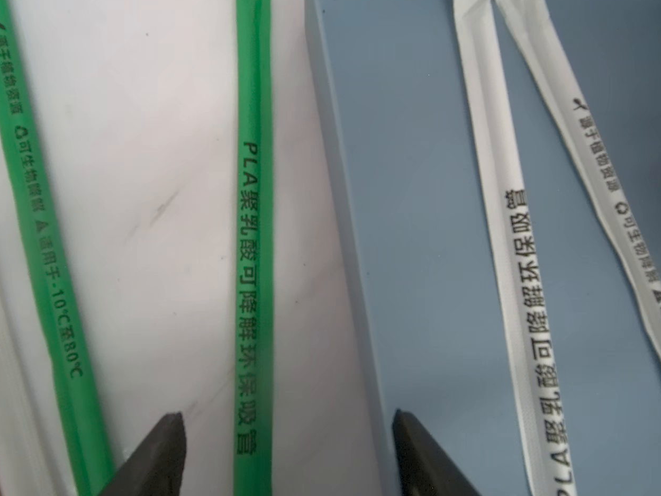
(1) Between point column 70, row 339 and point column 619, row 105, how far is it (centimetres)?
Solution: Straight line: 20 cm.
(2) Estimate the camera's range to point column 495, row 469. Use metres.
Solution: It's 0.12 m away.
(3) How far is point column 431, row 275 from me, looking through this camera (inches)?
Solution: I'd estimate 5 in.
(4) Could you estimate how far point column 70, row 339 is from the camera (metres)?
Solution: Estimated at 0.10 m.
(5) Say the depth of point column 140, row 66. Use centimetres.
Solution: Its depth is about 11 cm.
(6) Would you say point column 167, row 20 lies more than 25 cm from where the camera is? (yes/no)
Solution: no
